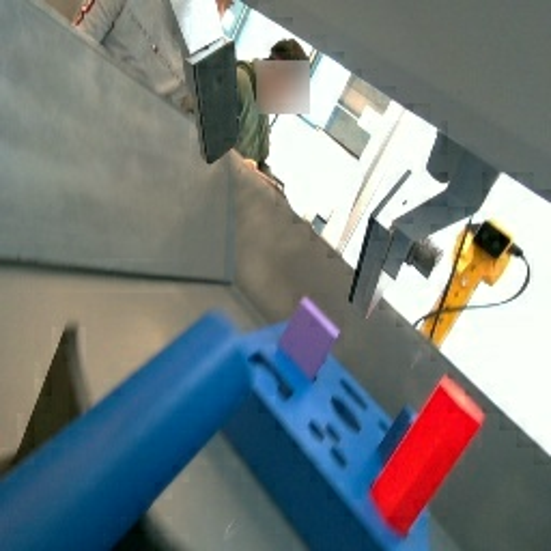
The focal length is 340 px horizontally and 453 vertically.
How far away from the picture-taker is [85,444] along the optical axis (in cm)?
12.3

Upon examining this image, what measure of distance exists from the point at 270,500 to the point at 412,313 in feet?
4.700

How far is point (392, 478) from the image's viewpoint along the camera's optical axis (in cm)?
28.9

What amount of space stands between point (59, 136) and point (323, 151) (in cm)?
310.8

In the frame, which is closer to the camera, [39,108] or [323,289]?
[39,108]

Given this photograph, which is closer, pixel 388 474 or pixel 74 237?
pixel 388 474

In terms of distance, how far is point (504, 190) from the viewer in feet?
5.258

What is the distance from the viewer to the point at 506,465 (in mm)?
450

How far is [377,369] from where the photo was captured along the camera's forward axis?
20.53 inches

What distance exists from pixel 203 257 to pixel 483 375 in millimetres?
1553

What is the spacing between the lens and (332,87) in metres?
3.338

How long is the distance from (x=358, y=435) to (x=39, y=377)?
0.305 meters

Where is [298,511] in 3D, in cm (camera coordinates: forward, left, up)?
(28.7, -2.5, -15.2)

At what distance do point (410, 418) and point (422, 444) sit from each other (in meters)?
0.082

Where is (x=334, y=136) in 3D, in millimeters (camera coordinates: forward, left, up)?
(3279, -639, 1018)

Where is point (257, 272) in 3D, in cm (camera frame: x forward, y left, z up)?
(60.7, 2.2, 0.4)

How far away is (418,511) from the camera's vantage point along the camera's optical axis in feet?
0.917

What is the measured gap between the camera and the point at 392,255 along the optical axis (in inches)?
4.10

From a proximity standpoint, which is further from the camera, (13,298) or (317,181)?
(317,181)

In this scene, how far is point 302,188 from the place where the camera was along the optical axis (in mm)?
3295

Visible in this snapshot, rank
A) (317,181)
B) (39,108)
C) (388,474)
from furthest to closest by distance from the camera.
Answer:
1. (317,181)
2. (39,108)
3. (388,474)

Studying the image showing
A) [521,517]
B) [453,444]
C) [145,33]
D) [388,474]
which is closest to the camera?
[453,444]

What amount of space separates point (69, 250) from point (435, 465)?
0.371m
